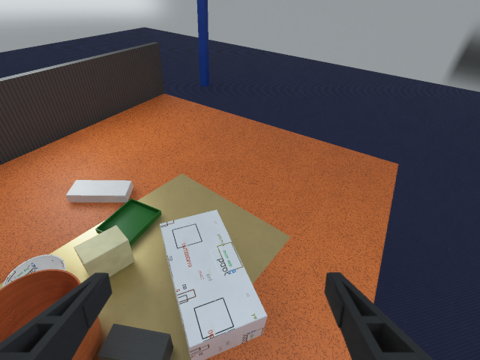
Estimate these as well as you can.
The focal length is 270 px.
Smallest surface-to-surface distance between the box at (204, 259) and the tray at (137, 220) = 0.053 meters
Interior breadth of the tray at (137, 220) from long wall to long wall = 0.075 meters
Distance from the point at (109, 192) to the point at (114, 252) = 0.193 meters
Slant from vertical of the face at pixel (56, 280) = 0°
